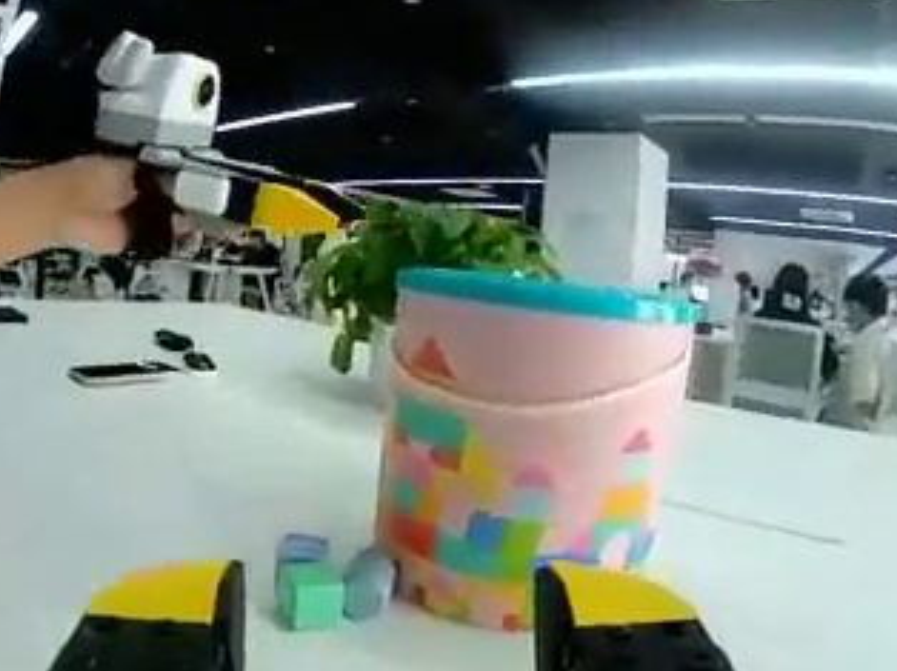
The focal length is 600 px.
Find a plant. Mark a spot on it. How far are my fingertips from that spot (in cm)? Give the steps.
Where the fingertips would meet: at (417, 542), depth ≈ 12.8 cm
Plant: at (398, 235), depth ≈ 74.4 cm
Ahead = object depth - fingertip depth = 74.4 - 12.8 = 61.6 cm
Right of the fingertips ≈ 2.8 cm
Down from the fingertips ≈ -13.3 cm
Total distance = √(ahead² + right² + down²) = √(61.6² + 2.8² + (-13.3)²) = 63.1 cm
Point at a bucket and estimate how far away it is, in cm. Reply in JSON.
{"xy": [532, 386], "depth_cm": 29.7}
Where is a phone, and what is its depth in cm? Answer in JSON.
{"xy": [112, 372], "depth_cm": 81.6}
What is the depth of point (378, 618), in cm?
31.5
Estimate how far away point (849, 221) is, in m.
4.679
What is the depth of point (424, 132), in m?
5.804
